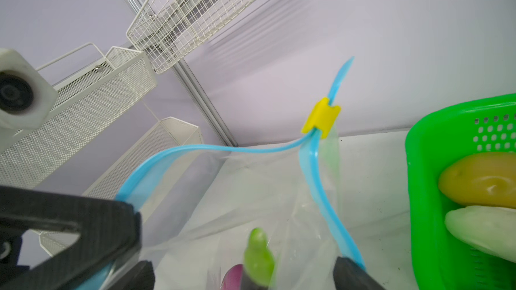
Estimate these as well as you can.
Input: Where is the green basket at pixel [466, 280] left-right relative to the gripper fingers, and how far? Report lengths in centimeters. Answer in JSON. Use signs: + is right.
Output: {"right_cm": 24.1}
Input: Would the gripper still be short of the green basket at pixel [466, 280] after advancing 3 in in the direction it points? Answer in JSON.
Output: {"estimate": false}
